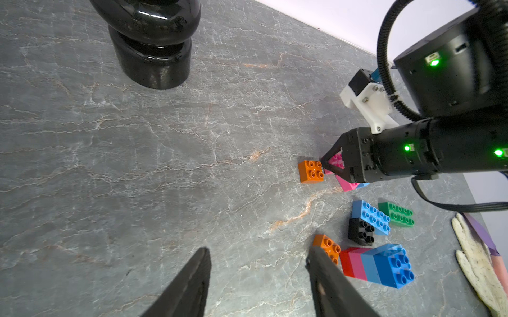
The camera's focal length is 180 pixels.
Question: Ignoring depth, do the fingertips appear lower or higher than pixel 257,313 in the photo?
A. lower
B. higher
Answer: B.

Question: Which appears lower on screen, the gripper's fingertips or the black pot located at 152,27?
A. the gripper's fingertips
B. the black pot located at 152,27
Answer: A.

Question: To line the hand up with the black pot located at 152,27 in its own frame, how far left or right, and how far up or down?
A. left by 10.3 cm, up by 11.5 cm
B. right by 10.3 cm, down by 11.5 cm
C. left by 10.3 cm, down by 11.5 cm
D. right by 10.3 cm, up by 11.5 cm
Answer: A.

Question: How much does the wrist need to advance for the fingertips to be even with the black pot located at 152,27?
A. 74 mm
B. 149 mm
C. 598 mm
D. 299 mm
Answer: B.

